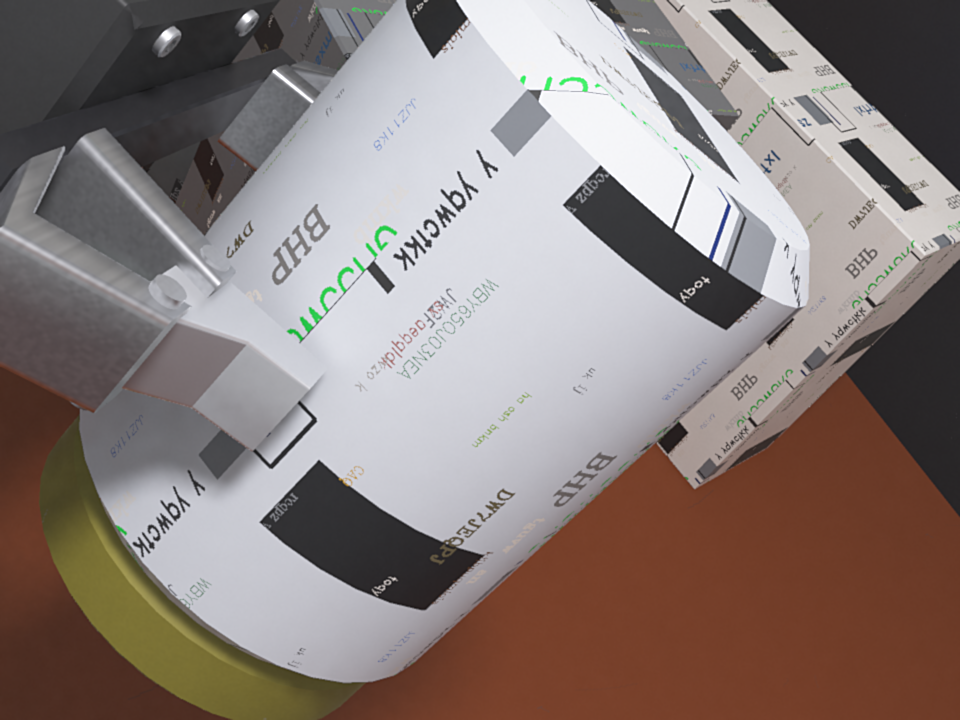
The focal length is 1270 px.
How far from the camera would you say pixel [638, 463] is?
(A) 881 mm
(B) 574 mm
(C) 374 mm
Answer:
B
Relative to the camera, is pixel [877, 595] farther off than pixel [470, 484]?
(A) Yes
(B) No
Answer:
A
I'm trying to tell which is farther from the camera, the jar at [458, 341] or pixel [332, 680].
(A) pixel [332, 680]
(B) the jar at [458, 341]
Answer:
A
Where along the depth axis is pixel [349, 297], counting from the camera?
(A) 85 mm
(B) 177 mm
(C) 41 mm
(D) 368 mm
Answer:
B
